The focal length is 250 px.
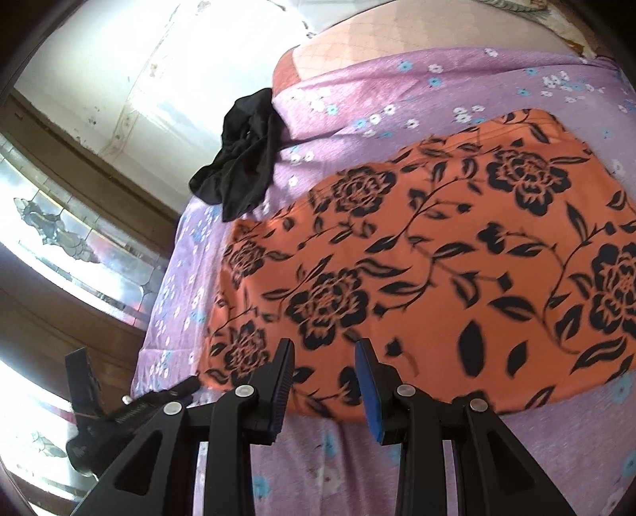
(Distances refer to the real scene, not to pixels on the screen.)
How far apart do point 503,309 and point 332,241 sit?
164 millimetres

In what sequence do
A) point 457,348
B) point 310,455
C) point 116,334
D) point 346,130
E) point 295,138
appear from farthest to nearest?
point 116,334, point 295,138, point 346,130, point 310,455, point 457,348

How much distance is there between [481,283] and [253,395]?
14.5cm

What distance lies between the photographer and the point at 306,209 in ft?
0.988

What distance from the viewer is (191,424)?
0.062 meters

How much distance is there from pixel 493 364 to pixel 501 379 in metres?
0.011

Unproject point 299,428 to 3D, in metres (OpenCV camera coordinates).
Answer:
(-0.018, 0.124, 0.177)

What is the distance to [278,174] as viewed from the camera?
0.422 m

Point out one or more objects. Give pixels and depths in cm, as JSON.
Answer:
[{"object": "crumpled black garment", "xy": [243, 155], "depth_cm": 44.1}]

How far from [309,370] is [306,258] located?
0.116 m

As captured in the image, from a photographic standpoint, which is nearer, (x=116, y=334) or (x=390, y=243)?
(x=390, y=243)

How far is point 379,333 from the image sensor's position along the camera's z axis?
15.9 cm

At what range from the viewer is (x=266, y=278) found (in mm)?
260

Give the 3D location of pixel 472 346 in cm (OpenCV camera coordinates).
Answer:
(8.8, 3.9, 12.0)

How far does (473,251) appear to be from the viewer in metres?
0.147

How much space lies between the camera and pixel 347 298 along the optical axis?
190 millimetres

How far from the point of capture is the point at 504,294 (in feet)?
0.401

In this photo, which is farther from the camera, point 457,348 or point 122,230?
point 122,230
